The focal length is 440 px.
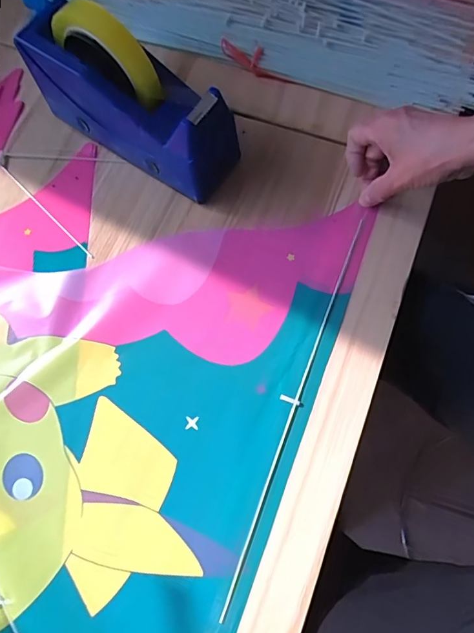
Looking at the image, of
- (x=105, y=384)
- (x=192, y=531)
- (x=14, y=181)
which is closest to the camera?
(x=192, y=531)

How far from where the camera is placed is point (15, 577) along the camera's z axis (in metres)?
0.353

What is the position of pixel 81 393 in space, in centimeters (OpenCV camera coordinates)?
(-13.7, 6.8, 39.3)

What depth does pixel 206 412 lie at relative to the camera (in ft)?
1.258

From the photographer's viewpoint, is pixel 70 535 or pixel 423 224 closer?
pixel 70 535

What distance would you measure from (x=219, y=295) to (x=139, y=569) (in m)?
0.234

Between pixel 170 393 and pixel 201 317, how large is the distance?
7.3 centimetres

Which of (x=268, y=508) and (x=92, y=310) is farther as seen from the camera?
(x=92, y=310)

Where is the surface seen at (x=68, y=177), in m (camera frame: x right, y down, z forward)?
(-0.176, -0.145, 0.463)

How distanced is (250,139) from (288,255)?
0.145m

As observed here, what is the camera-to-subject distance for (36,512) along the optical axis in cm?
36.6

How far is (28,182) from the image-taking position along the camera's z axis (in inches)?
18.13

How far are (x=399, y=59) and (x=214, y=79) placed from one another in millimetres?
202

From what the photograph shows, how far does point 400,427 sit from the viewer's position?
0.818 m

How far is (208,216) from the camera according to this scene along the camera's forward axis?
44.2 centimetres

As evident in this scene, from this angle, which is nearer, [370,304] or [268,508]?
[268,508]

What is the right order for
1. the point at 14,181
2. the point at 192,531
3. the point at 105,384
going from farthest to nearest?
1. the point at 14,181
2. the point at 105,384
3. the point at 192,531

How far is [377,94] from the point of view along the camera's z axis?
461 mm

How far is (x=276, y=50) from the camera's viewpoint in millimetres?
485

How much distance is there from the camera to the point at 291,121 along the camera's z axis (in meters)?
0.462

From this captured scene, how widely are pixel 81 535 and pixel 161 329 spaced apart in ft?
0.590

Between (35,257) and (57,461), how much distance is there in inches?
7.67

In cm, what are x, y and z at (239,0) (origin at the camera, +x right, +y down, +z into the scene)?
(0.4, -36.9, 51.3)
